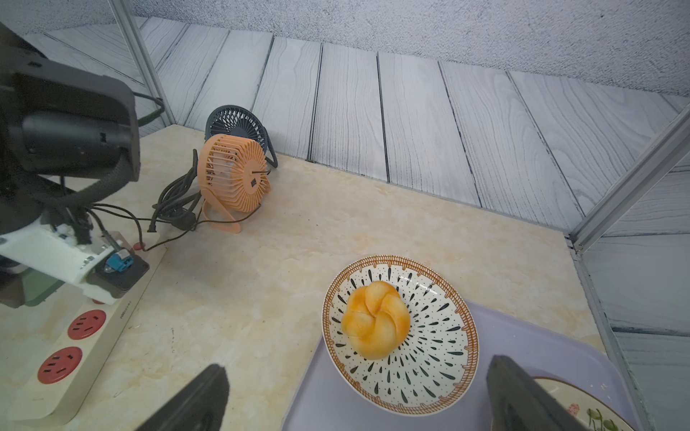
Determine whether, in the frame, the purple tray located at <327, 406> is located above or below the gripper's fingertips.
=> The purple tray located at <327, 406> appears below the gripper's fingertips in the frame.
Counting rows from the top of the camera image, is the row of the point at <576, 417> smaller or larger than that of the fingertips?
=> The row number is larger for the point at <576, 417>.
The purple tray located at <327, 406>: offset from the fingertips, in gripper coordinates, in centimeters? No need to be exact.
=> Move the gripper 2 cm left, 20 cm down and 10 cm forward.
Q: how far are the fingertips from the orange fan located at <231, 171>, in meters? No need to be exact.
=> 0.39 m away.
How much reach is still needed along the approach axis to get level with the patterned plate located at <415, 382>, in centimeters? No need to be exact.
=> About 12 cm.
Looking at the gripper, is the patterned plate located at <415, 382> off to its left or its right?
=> That's right.
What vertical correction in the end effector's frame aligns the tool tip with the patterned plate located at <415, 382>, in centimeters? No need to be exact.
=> Go 19 cm down.
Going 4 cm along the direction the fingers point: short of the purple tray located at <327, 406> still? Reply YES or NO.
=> YES
